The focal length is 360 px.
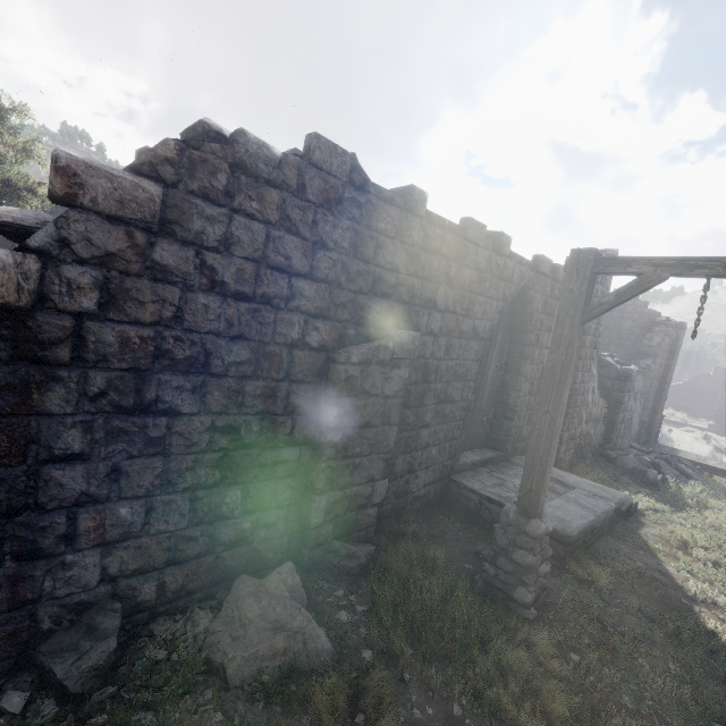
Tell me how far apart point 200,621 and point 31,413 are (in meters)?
2.72

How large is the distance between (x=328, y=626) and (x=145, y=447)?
9.16 feet

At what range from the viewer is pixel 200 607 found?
4.05 metres

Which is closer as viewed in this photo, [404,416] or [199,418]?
[199,418]

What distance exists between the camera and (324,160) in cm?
414

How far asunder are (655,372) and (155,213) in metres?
24.2

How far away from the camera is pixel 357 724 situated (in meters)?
3.18

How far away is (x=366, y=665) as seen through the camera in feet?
12.3

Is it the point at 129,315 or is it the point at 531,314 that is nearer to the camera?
the point at 129,315

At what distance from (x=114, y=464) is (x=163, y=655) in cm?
192

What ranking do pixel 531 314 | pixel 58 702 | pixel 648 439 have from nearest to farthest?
1. pixel 58 702
2. pixel 531 314
3. pixel 648 439

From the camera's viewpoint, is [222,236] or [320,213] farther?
[320,213]

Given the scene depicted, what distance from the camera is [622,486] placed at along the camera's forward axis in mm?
11336

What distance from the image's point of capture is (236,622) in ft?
12.7

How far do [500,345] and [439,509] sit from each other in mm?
3925

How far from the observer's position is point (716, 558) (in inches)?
289

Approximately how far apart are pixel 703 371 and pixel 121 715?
97.9m

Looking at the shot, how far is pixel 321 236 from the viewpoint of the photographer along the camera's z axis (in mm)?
4297

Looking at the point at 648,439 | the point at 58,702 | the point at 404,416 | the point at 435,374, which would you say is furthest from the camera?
the point at 648,439

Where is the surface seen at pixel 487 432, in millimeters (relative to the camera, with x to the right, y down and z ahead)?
(3050, 1713, 8914)

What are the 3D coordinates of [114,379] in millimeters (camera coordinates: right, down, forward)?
(-2181, 144, 3180)

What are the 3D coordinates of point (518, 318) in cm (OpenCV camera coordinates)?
(363, -104, 845)

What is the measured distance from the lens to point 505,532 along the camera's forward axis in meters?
5.02
